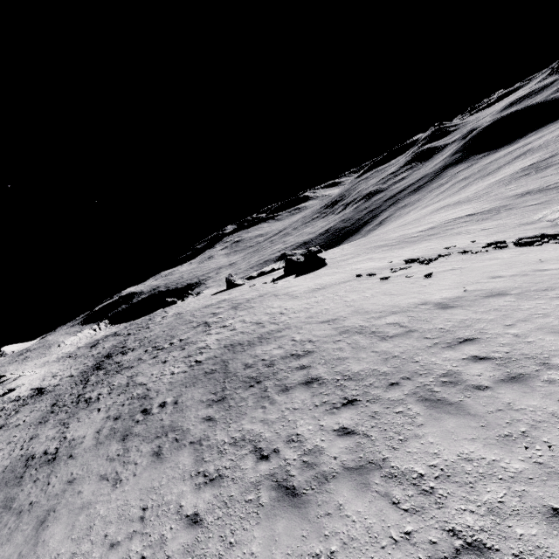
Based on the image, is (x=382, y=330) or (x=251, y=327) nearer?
(x=382, y=330)

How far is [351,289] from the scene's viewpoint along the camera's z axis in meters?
19.3

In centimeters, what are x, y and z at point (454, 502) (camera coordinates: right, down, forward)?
(291, 371, 464)

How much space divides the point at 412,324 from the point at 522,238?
18071 mm

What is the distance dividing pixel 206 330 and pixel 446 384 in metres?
19.1

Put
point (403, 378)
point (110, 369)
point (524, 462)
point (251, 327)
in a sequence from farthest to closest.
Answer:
point (110, 369), point (251, 327), point (403, 378), point (524, 462)

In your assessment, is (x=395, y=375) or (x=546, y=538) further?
(x=395, y=375)

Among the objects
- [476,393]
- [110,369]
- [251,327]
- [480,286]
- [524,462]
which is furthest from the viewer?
[110,369]

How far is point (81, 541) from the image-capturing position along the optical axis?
7.64m

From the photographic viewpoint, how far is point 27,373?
43.8 m

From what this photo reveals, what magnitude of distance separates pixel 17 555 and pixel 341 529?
33.9 feet

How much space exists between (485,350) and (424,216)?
200 feet

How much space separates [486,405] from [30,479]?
18597 mm

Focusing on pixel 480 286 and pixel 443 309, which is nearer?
pixel 443 309

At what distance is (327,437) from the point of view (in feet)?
23.6

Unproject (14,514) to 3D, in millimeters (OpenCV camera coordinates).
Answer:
(-10188, 9013, 10742)

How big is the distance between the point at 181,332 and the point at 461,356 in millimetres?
23866

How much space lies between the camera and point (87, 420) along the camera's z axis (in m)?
16.7

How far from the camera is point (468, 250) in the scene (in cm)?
2242

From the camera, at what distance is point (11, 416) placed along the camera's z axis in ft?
92.5

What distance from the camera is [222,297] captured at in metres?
37.0

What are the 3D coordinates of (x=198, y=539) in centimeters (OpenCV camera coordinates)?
(-176, 565, 607)

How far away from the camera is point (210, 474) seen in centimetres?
778
